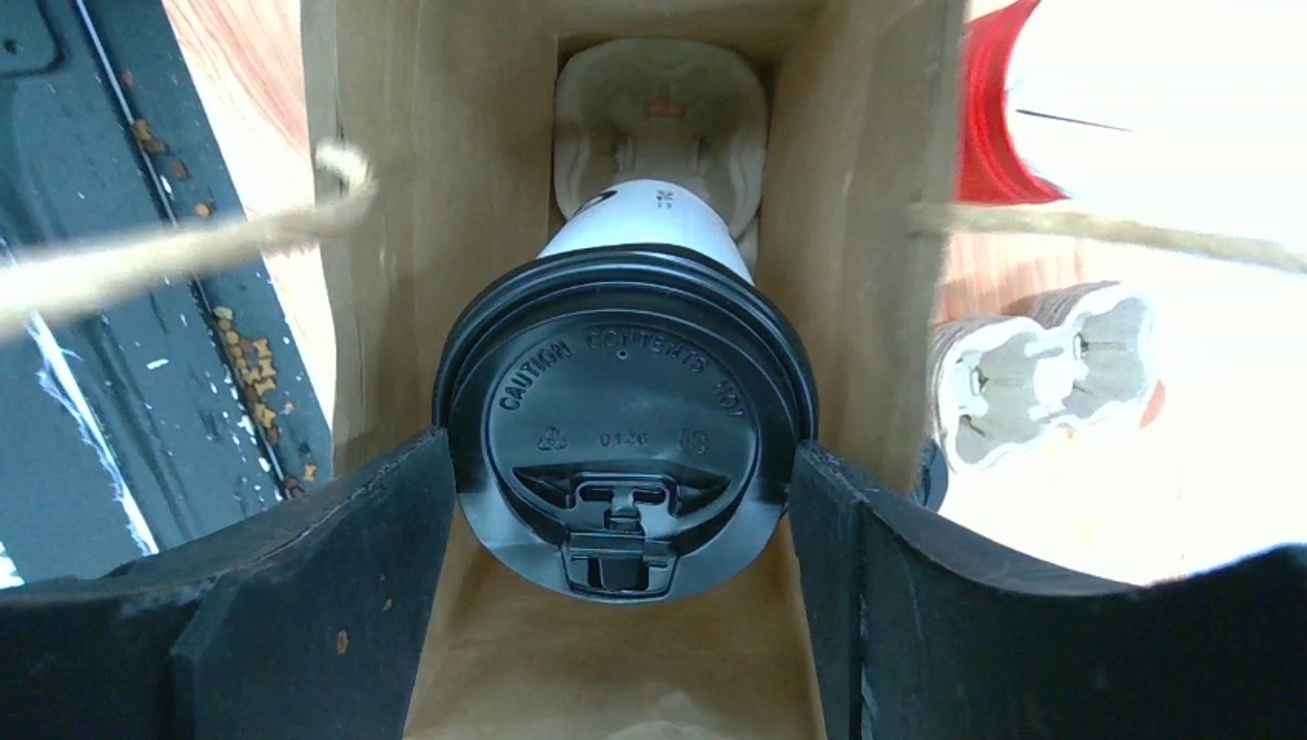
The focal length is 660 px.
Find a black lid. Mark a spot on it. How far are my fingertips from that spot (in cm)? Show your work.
Where the fingertips would meet: at (620, 446), depth ≈ 14.9 cm
Black lid: at (623, 407), depth ≈ 13.6 cm
Forward = object depth − fingertip depth = 13.6 − 14.9 = -1.3 cm
Right of the fingertips ≈ 0.1 cm
Down from the fingertips ≈ -0.9 cm
Distance = √(forward² + right² + down²) = √((-1.3)² + 0.1² + (-0.9)²) = 1.6 cm
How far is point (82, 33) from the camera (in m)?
0.304
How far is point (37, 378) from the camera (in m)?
0.310
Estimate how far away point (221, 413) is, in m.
0.342
